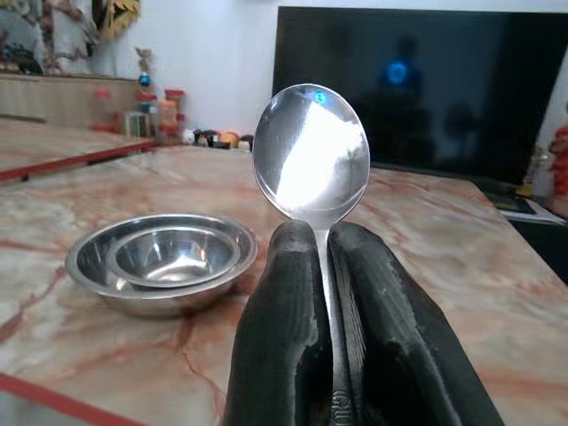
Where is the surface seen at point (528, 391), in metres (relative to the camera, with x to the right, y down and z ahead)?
(0.187, 0.139, 0.273)

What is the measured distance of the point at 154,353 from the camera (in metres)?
0.282

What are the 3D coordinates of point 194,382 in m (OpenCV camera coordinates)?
(-0.064, 0.125, 0.259)

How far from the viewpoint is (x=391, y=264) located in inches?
2.87

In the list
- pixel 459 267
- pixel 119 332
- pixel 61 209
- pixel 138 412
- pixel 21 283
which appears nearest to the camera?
pixel 138 412

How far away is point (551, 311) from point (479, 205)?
1.368ft

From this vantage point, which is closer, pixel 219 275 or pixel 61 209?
pixel 219 275

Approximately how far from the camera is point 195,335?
1.000ft

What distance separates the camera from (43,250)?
0.432 metres

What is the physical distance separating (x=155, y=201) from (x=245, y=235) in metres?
0.304

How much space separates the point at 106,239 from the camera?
36.9 centimetres

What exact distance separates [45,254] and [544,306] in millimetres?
569

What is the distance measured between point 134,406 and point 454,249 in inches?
17.80

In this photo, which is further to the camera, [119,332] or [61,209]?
[61,209]

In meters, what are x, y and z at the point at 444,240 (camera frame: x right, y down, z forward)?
(0.246, 0.047, 0.548)

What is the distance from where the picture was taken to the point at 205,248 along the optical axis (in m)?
0.391

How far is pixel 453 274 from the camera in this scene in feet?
1.451

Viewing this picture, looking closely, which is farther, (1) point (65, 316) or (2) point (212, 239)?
(2) point (212, 239)

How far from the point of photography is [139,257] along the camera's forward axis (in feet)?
1.220

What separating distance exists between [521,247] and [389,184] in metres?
0.362

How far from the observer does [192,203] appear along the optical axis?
24.55 inches

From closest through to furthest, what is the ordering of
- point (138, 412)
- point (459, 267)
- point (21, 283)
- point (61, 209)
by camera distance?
point (138, 412) → point (21, 283) → point (459, 267) → point (61, 209)

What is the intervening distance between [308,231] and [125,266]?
0.308m
